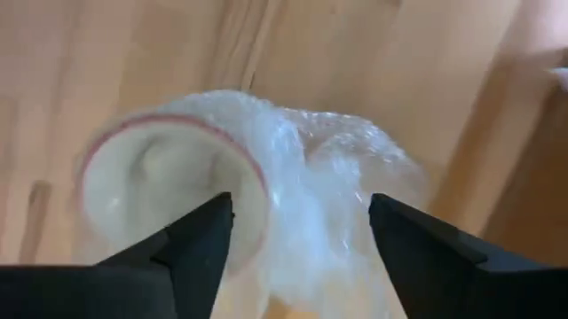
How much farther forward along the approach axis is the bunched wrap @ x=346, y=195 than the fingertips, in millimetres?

118 millimetres.

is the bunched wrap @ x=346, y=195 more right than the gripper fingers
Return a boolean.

true

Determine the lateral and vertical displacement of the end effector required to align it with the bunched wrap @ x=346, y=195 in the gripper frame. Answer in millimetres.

Right by 42 millimetres, then down by 55 millimetres.

